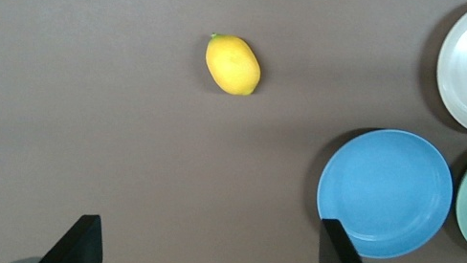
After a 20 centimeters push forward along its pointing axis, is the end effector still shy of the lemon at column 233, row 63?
Yes
